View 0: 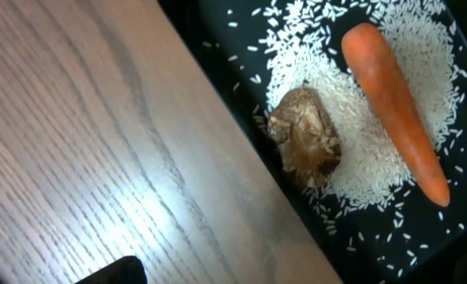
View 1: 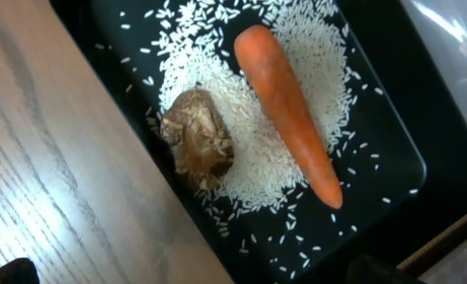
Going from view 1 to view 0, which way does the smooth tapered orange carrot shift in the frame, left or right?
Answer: right
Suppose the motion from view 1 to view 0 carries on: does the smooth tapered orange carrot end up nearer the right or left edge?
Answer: right
